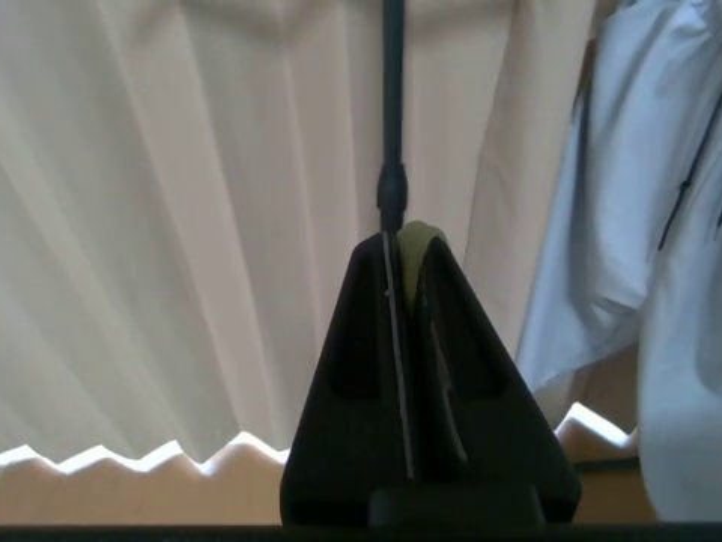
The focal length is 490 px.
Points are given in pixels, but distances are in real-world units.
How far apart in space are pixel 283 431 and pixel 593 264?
28.57 inches

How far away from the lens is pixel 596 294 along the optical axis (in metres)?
0.713

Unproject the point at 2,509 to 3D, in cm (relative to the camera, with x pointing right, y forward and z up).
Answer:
(-79.9, 108.5, -53.2)

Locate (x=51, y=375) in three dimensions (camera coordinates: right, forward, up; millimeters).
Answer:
(-591, 935, -200)

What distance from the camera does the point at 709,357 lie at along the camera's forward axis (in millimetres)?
618

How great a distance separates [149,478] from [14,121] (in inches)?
33.30

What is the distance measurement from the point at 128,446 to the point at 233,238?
0.677 meters

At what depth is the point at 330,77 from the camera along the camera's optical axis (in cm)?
57.2

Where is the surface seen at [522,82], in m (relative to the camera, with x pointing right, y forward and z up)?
(0.194, 0.585, 0.227)

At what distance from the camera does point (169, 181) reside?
702mm

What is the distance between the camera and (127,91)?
62.8 centimetres

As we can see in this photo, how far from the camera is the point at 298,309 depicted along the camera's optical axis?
2.833 ft

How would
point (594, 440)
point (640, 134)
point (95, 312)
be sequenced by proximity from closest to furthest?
point (640, 134) → point (95, 312) → point (594, 440)

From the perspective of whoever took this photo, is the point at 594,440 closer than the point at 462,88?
No

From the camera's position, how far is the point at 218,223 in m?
0.709

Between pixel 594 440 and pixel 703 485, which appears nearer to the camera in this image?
pixel 703 485

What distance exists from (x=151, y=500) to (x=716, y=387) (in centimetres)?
109.1

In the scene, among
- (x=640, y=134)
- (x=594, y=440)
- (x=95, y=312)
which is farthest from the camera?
(x=594, y=440)

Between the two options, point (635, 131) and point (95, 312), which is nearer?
point (635, 131)

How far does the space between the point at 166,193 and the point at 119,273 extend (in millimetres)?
154

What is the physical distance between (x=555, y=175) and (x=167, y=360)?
0.727 m

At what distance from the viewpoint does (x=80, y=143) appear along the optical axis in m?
0.632

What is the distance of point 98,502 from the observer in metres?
1.083
